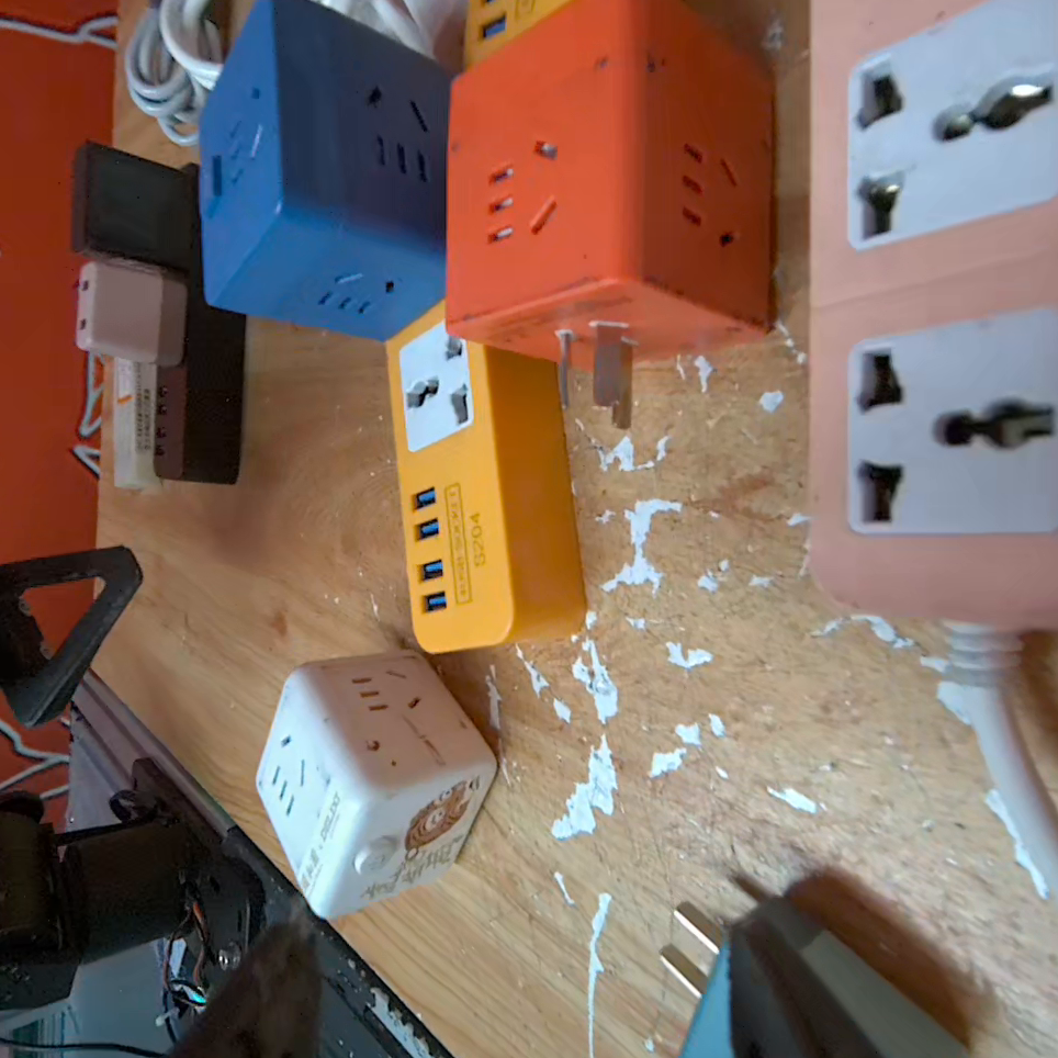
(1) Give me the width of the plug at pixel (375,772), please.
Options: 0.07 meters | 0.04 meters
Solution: 0.07 meters
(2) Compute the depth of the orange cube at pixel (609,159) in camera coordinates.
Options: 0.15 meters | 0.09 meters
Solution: 0.15 meters
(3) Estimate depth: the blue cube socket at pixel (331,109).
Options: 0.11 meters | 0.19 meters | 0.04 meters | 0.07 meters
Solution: 0.19 meters
